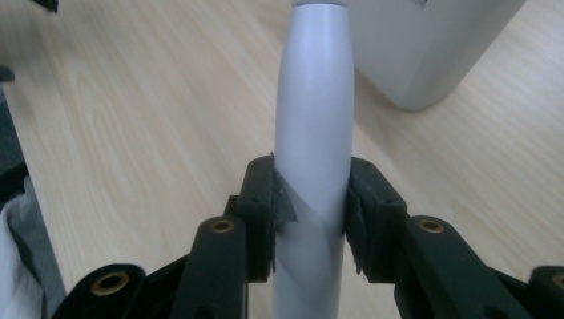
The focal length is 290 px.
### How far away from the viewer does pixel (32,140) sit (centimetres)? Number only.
24.6

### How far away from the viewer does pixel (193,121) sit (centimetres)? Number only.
24.4

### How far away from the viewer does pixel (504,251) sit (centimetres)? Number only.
19.2

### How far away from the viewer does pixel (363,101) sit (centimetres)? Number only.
24.3

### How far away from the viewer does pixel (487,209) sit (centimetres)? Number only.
20.4

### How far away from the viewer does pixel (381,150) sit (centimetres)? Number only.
22.5

